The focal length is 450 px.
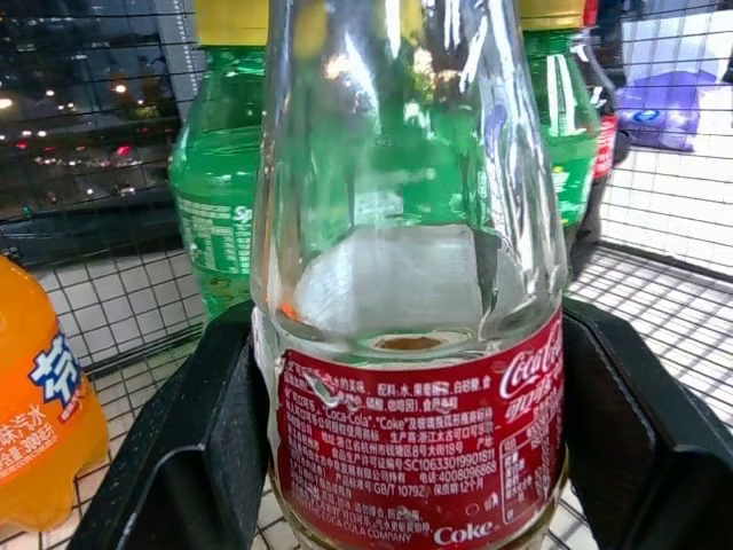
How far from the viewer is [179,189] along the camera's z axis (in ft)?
0.51

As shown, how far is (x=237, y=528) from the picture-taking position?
6.9cm

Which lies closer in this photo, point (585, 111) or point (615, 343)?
point (615, 343)

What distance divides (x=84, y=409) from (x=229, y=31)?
14.5 cm

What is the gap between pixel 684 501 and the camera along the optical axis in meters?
0.06

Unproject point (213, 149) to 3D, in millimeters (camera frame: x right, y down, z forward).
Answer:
(-51, -41, 149)

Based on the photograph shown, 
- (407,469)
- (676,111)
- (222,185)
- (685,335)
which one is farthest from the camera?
(676,111)

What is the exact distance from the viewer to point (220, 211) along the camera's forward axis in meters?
0.15

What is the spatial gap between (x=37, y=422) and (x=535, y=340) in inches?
6.43

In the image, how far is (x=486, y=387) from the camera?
0.06 metres

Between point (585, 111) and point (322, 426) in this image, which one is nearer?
point (322, 426)

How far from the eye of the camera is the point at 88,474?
17.7cm

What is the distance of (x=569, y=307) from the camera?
78 mm

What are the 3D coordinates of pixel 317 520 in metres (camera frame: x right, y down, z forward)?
(-0.008, 0.037, 0.068)

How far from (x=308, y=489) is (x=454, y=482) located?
0.072 ft

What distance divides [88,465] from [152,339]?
0.297 ft

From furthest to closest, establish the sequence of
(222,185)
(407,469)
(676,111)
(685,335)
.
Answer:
1. (676,111)
2. (685,335)
3. (222,185)
4. (407,469)

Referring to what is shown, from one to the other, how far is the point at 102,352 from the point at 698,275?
0.36 m

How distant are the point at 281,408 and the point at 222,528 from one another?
0.02m

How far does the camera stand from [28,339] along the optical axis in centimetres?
14.5

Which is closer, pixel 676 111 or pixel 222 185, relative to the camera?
pixel 222 185

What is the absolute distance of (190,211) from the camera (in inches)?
6.04

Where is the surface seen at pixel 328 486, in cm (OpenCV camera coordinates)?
(-0.6, 3.1, 6.5)
